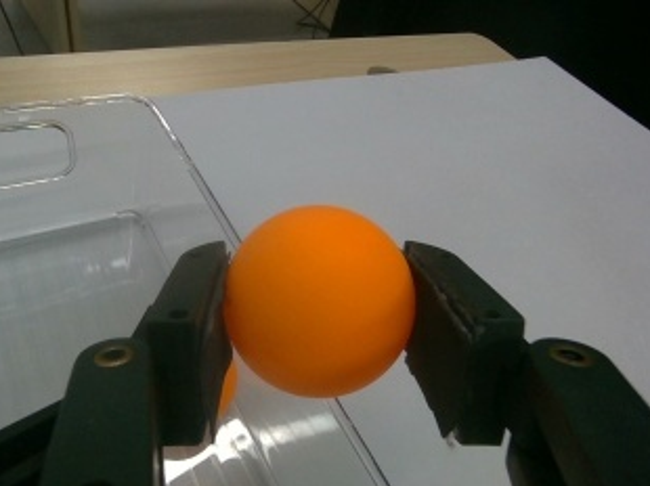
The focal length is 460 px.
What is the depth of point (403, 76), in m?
0.451
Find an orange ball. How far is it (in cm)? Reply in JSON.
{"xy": [321, 294], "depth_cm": 7.4}
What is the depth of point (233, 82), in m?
0.415
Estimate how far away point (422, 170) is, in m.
0.358
